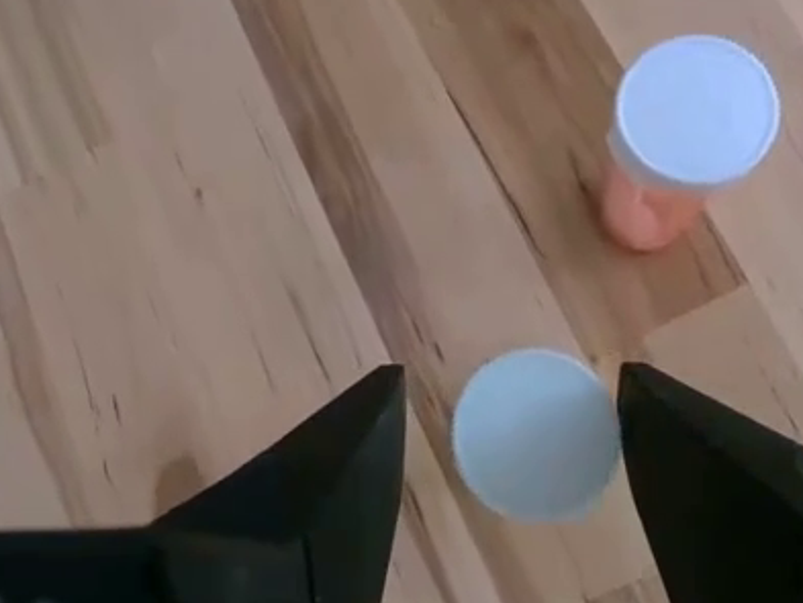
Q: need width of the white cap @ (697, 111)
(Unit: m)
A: 0.025m
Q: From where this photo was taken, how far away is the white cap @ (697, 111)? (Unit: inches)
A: 4.1in
